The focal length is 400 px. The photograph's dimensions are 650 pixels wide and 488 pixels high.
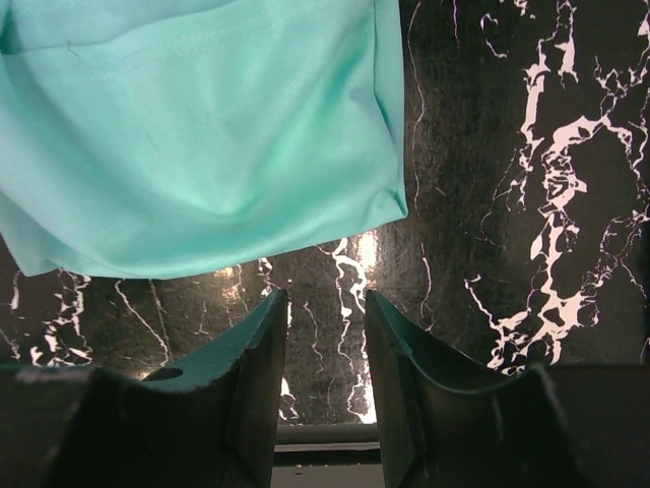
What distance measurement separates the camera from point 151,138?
0.197 metres

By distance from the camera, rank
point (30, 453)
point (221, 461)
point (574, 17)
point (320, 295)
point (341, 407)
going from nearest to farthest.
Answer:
point (30, 453) → point (221, 461) → point (574, 17) → point (320, 295) → point (341, 407)

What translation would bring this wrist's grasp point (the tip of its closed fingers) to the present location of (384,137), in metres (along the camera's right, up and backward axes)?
(0.030, 0.075, -0.052)

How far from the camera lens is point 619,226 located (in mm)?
236

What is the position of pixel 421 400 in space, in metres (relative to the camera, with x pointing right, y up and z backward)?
(0.014, -0.023, -0.061)

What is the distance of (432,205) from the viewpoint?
23.5cm

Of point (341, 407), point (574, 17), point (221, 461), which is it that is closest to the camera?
point (221, 461)

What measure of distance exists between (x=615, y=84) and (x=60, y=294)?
0.358 metres

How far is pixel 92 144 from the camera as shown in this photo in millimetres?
201

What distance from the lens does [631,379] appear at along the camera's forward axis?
0.109ft

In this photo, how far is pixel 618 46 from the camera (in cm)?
19.9

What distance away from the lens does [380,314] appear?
0.115m

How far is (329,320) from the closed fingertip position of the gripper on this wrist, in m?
0.124

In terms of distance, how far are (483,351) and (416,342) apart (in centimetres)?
20.7

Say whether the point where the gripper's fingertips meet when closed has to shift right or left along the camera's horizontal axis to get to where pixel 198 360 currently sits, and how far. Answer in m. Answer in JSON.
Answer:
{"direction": "left", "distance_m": 0.026}

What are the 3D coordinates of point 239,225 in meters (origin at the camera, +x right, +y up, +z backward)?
(-0.049, 0.012, -0.215)

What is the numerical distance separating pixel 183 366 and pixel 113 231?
0.544 feet

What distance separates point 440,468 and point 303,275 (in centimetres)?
19.9

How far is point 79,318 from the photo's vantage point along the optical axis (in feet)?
0.903

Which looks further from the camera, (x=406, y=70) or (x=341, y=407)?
(x=341, y=407)

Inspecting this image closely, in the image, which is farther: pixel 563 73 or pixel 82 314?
pixel 82 314

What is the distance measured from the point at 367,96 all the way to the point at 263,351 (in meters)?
0.147

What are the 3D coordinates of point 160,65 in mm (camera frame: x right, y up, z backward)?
(-84, 91, -196)

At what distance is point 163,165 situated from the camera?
202mm

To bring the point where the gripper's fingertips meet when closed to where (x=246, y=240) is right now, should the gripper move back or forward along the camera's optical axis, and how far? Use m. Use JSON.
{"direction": "forward", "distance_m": 0.067}

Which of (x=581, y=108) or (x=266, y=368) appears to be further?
(x=581, y=108)

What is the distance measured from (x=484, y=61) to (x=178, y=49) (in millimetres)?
155
